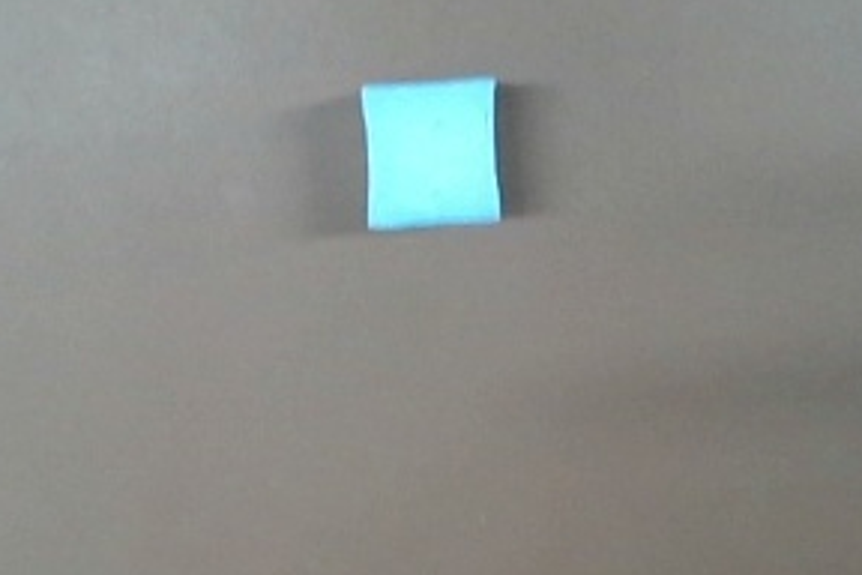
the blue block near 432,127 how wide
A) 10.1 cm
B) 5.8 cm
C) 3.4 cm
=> B) 5.8 cm
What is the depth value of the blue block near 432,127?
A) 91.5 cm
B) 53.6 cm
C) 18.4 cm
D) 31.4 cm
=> B) 53.6 cm
